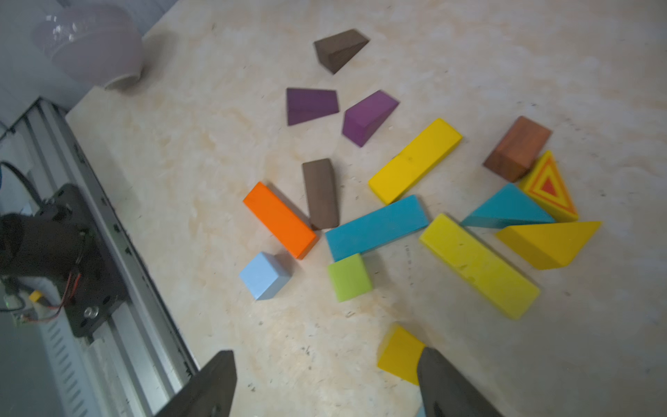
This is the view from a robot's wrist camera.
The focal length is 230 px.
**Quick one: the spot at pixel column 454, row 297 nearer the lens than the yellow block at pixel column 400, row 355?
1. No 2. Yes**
1. No

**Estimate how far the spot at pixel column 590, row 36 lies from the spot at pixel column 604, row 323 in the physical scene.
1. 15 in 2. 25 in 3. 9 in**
3. 9 in

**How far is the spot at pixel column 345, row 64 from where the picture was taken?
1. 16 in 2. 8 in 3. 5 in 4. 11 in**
4. 11 in

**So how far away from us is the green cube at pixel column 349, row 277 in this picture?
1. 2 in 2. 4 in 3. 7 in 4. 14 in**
3. 7 in

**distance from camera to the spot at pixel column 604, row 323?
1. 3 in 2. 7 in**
2. 7 in

